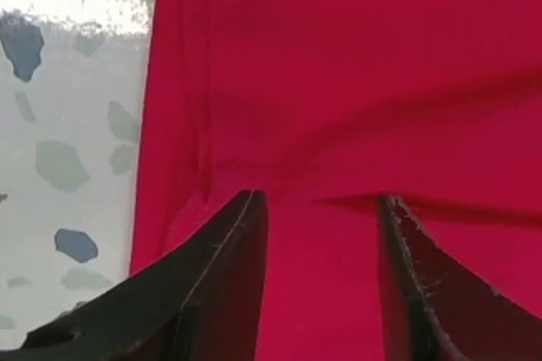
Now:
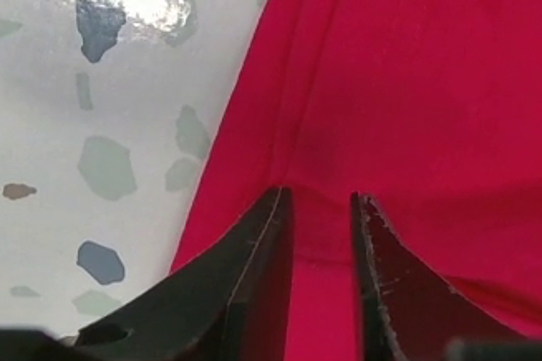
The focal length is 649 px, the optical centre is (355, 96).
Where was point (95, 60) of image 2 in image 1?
[27, 79]
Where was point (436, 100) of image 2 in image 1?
[314, 54]
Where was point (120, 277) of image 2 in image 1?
[94, 254]
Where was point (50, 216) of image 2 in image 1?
[24, 214]
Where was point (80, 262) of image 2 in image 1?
[59, 248]
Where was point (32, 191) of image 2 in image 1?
[4, 197]
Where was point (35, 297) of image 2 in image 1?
[29, 284]
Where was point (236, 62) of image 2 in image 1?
[143, 57]
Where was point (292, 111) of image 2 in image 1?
[198, 88]
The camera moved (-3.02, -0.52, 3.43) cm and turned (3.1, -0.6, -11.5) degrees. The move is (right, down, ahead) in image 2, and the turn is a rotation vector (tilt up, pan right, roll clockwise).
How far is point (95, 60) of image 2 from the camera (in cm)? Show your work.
In image 1: (27, 79)
Lens distortion: small
Corrected for the turn = (27, 79) rotated by (-3.1, 0.6, 11.5) degrees = (43, 50)
Shift in x = 43 - 95 = -52 px
Pixels from centre = 43 - 355 = -312 px
Depth = (focal length × move right - pixels from centre × move ahead) / shift = (649 × (-3.02) - (-312) × 3.43) / (-52) = (-1959.98 - (-1070.16)) / (-52) = -889.82 / (-52) = 17.1 cm
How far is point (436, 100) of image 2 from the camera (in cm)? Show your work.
In image 1: (314, 54)
Lens distortion: small
Corrected for the turn = (314, 54) rotated by (-3.1, 0.6, 11.5) degrees = (327, 82)
Shift in x = 327 - 436 = -109 px
Pixels from centre = 327 - 355 = -28 px
Depth = (focal length × move right - pixels from centre × move ahead) / shift = (649 × (-3.02) - (-28) × 3.43) / (-109) = (-1959.98 - (-96.04)) / (-109) = -1863.94 / (-109) = 17.1 cm
